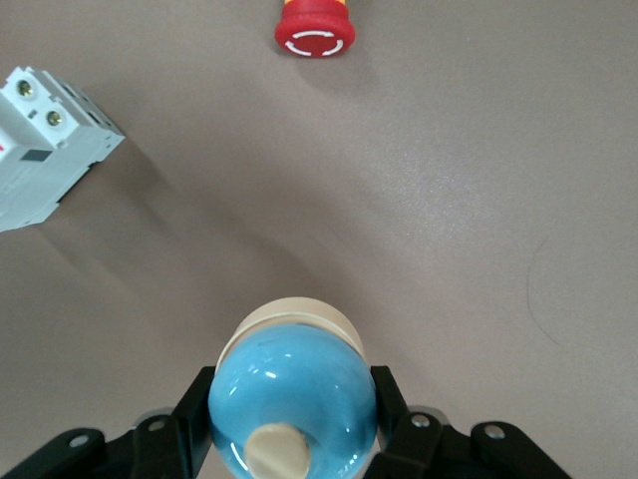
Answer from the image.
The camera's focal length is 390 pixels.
Question: For this image, is the camera closer to point x=156, y=64 or not, when compared with the red push button at x=314, y=31?
Answer: No

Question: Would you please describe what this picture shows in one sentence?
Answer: A black gripper holds a rounded, glossy blue and cream object above a plain beige-grey surface, with a white circuit breaker at the left and a red push button with white curved markings at the top.

Question: Give me the depth of the white circuit breaker at x=49, y=149.
Answer: ~0.173 m

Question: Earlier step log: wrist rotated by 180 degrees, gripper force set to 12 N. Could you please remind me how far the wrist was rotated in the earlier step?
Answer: 180 degrees

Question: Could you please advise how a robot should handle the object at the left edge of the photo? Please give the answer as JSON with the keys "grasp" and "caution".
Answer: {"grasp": "close the fingers gently on two opposite flat sides of the housing", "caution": "avoid pressing on the screw terminals or squeezing the casing too hard"}

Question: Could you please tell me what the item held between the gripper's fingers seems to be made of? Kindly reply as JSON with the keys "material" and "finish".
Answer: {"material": "probably plastic or painted wood", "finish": "smooth and glossy on the coloured part"}

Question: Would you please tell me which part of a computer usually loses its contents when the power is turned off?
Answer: The RAM

